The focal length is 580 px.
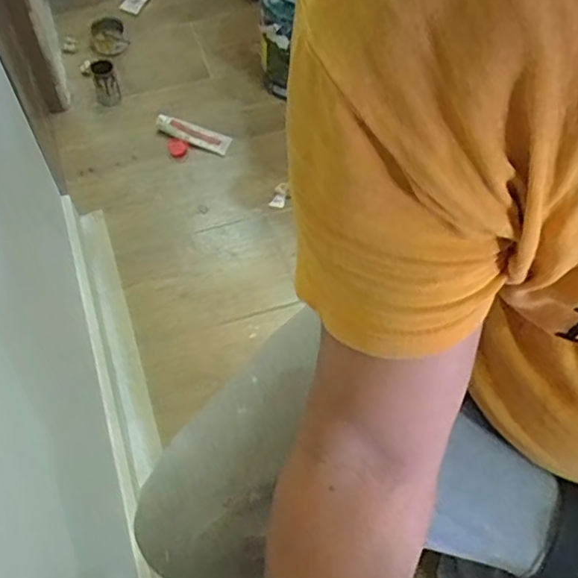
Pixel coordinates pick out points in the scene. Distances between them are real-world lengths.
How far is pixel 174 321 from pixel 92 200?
0.313 m

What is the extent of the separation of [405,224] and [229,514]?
271mm

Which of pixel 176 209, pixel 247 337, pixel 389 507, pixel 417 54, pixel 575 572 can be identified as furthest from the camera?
pixel 176 209

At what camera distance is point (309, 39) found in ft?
0.681

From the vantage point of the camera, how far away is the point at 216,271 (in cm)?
108.7

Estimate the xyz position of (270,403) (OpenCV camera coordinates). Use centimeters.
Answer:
(-1.5, 8.9, 45.0)

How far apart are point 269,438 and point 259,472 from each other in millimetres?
26

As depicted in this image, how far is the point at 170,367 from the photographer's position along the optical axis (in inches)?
38.40

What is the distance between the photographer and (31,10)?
3.517ft

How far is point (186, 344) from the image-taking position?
3.279ft

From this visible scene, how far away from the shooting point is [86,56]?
1.332m

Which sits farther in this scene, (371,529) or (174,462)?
(174,462)

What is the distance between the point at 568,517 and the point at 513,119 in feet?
1.139

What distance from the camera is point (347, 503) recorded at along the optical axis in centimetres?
34.1

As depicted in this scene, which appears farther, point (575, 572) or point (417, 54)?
point (575, 572)

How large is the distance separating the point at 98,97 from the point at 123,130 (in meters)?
0.086

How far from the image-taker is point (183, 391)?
3.141 feet

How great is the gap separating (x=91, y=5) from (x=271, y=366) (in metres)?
1.261

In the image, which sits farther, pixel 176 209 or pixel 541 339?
pixel 176 209

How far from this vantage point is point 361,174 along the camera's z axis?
218 millimetres

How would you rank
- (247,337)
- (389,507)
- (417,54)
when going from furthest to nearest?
(247,337), (389,507), (417,54)

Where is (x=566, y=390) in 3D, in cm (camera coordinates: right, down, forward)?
(16.9, 6.2, 36.7)

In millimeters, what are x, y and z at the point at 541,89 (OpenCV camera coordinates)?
(76, -60, 183)
